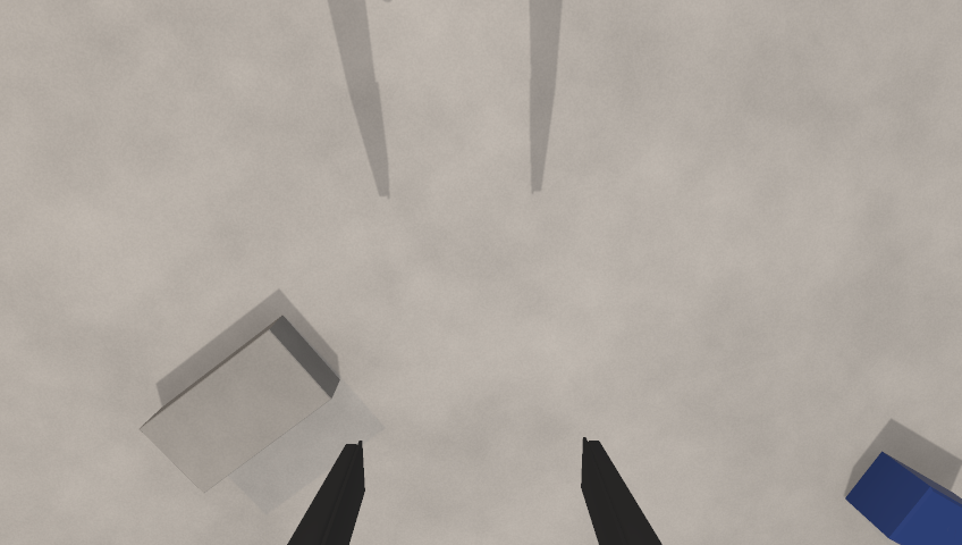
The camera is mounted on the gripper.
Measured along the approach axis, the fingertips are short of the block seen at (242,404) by 3 inches.
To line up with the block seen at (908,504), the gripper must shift right.
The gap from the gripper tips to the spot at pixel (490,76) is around 5 inches.
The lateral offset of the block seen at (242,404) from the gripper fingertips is 3 inches to the left.
